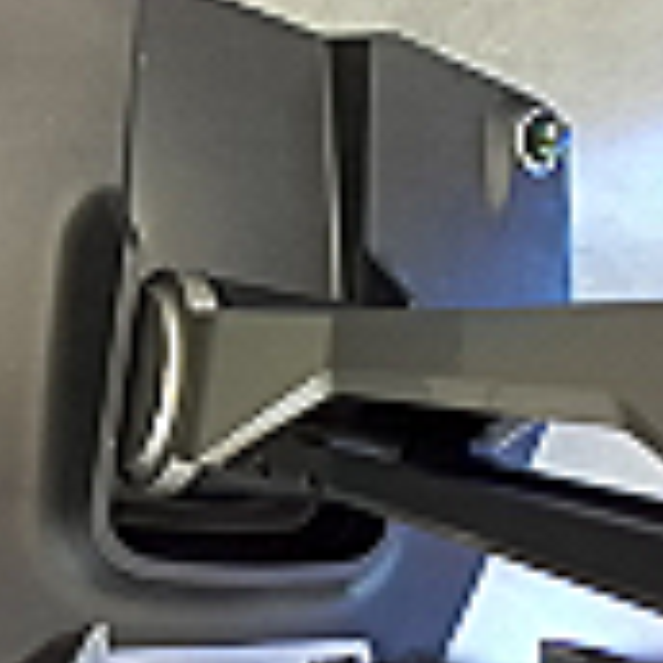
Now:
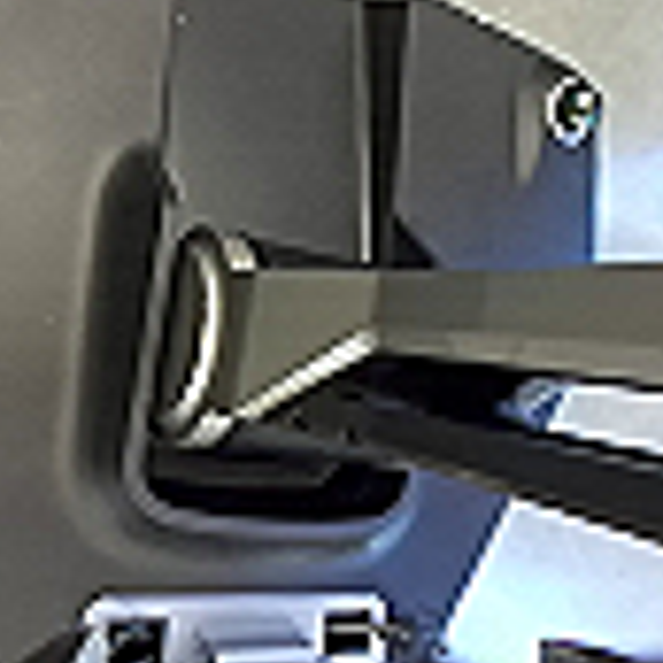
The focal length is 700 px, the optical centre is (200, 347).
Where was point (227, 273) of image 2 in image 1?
[188, 318]
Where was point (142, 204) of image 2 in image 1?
[104, 249]
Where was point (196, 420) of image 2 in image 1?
[162, 466]
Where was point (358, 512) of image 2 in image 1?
[339, 555]
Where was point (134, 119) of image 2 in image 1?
[96, 165]
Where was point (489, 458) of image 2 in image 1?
[454, 508]
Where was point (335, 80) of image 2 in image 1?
[301, 119]
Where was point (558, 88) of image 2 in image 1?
[527, 120]
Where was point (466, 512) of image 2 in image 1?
[452, 550]
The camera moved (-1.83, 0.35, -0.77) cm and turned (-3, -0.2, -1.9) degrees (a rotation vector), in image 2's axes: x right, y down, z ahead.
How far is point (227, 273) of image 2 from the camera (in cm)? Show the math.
In image 1: (188, 318)
Lens distortion: small
Without the rotation = (188, 318) rotated by (3, 0.2, 1.9) degrees = (192, 281)
Parallax in x = 192 − 227 = -35 px
Pixels from centre = 192 − 200 = -8 px
Depth = (focal length × move right − pixels from centre × move ahead) ÷ parallax = (700 × (-1.83) − (-8) × (-0.77)) ÷ (-35) = (-1281 − 6.16) ÷ (-35) = -1287.16 ÷ (-35) = 36.8 cm
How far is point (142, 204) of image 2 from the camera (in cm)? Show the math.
In image 1: (104, 249)
Lens distortion: small
Without the rotation = (104, 249) rotated by (3, 0.2, 1.9) degrees = (110, 208)
Parallax in x = 110 − 142 = -32 px
Pixels from centre = 110 − 200 = -90 px
Depth = (focal length × move right − pixels from centre × move ahead) ÷ parallax = (700 × (-1.83) − (-90) × (-0.77)) ÷ (-32) = (-1281 − 69.3) ÷ (-32) = -1350.3 ÷ (-32) = 42.2 cm
